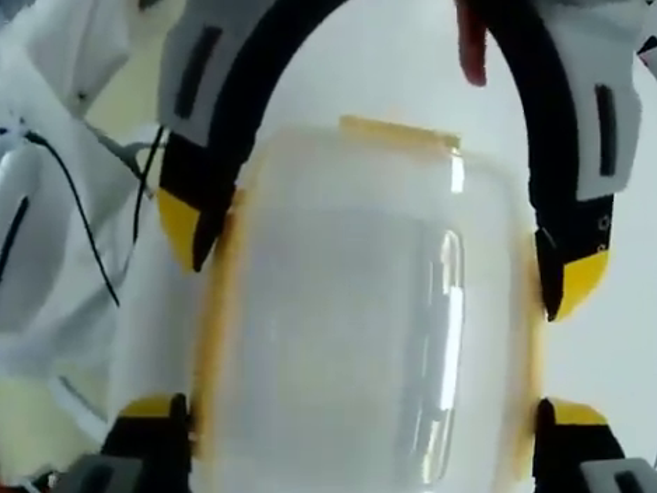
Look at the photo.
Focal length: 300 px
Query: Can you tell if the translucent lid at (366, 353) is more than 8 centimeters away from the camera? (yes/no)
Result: Yes.
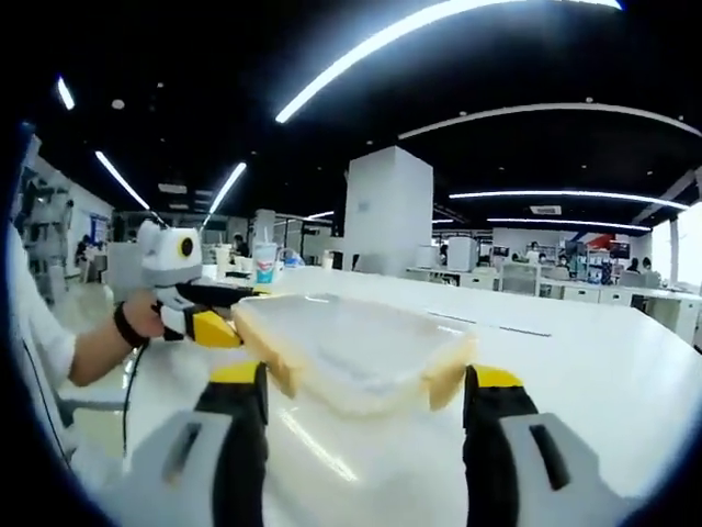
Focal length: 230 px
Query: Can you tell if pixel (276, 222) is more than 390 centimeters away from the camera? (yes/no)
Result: Yes.
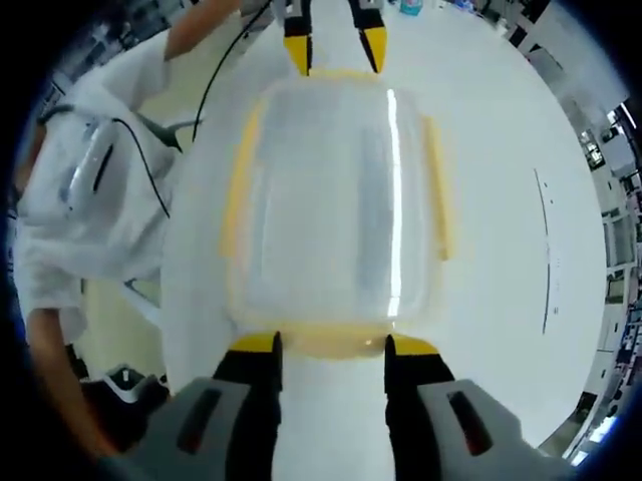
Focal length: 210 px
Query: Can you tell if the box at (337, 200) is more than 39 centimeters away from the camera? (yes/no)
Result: No.
